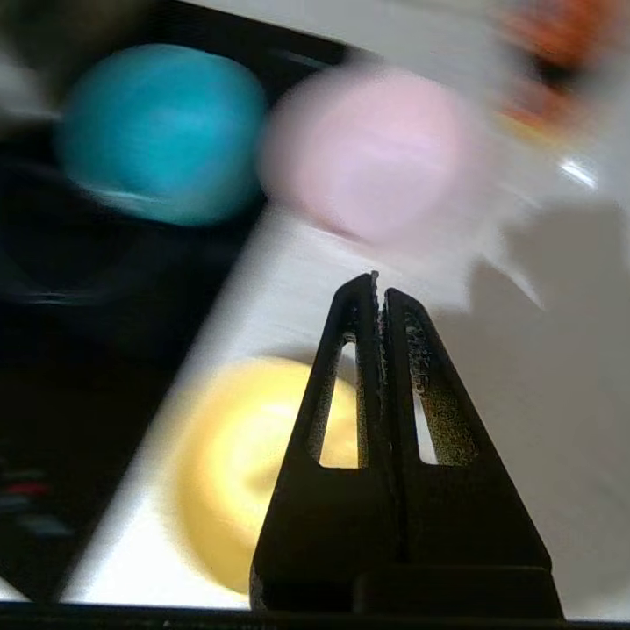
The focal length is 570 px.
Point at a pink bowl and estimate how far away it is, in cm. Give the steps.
Location: (366, 157)
Edge pixels: (272, 120), (460, 178)
Size in the image = √((460 - 272)² + (178 - 120)²) = 197 px
True size ≈ 14.0 cm
Distance = focal length × true size / size in the image = 570 × 14.0 / 197 = 40.5 cm
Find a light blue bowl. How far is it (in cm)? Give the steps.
Location: (160, 131)
Edge pixels: (64, 114), (255, 149)
Size in the image = √((255 - 64)² + (149 - 114)²) = 194 px
True size ≈ 12.9 cm
Distance = focal length × true size / size in the image = 570 × 12.9 / 194 = 37.9 cm
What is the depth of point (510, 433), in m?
0.328
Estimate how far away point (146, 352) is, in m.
0.369
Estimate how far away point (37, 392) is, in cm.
37.3
